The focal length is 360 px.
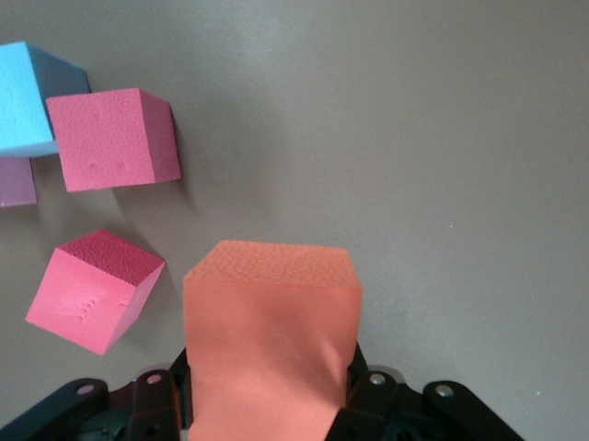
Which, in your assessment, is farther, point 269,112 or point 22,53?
point 269,112

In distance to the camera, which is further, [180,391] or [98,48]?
[98,48]

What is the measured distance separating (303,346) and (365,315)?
0.700ft

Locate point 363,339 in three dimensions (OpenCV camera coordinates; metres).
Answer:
(0.059, 0.104, 0.322)

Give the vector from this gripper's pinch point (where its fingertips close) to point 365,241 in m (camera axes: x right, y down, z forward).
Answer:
(0.068, -0.048, 0.139)

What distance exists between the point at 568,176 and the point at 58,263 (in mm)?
398

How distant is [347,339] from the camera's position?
4.60 inches

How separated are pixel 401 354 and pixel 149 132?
279 millimetres

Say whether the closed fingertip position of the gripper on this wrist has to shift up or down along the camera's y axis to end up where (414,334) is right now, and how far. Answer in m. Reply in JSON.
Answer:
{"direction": "down", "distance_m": 0.038}

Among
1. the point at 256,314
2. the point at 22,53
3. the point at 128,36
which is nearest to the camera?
the point at 256,314

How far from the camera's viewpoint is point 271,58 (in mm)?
274

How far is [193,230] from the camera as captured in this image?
0.300m

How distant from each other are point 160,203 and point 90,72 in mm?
114

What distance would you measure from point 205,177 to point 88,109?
9.5cm

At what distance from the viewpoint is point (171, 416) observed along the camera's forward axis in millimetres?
90

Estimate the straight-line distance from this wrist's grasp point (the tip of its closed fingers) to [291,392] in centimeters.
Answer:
4.6

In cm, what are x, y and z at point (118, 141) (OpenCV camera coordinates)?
(-11.5, -5.3, 22.7)

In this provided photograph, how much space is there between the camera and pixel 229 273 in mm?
119

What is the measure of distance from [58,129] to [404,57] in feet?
0.819

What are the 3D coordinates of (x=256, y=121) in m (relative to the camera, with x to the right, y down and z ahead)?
(-0.033, -0.082, 0.283)

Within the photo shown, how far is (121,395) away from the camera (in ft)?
0.371

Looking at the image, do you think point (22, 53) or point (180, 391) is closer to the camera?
point (180, 391)

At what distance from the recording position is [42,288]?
0.246 meters

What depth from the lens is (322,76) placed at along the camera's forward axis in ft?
0.909

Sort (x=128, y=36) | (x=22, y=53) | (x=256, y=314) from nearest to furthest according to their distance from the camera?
(x=256, y=314) → (x=22, y=53) → (x=128, y=36)

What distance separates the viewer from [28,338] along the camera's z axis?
0.319 meters

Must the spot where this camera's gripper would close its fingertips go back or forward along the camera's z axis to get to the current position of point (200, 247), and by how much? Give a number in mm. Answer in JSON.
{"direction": "forward", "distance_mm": 139}
